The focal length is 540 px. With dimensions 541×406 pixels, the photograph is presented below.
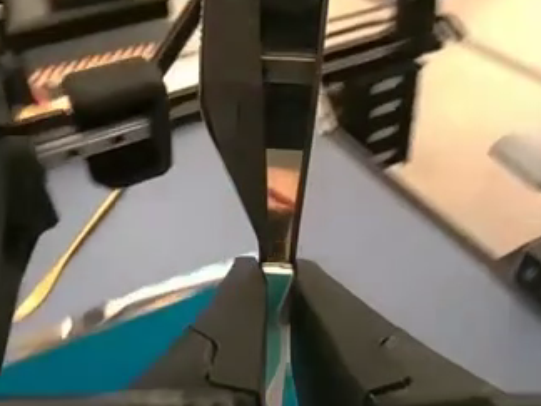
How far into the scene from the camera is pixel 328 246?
50.1cm

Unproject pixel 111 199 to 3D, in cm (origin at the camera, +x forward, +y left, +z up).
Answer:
(56.8, 17.1, 0.4)

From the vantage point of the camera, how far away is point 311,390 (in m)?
0.083

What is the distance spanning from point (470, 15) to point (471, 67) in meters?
0.621

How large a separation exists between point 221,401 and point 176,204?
0.535m

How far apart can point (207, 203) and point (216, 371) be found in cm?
50.1

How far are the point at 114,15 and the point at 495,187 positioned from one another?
132.0cm

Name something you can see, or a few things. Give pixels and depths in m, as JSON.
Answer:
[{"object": "pale-handled utensil", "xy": [75, 244], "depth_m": 0.516}]

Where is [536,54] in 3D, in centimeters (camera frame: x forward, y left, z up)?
(249.5, -118.8, 66.8)

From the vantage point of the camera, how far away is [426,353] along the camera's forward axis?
7.0cm

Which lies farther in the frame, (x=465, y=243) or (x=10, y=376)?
(x=465, y=243)

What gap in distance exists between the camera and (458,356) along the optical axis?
15.95 inches

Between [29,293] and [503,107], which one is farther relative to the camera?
[503,107]

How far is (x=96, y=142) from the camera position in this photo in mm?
214

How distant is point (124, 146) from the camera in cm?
22.3

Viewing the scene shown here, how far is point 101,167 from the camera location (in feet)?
0.744

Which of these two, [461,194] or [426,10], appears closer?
[426,10]

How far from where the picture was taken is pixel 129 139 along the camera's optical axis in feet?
0.725
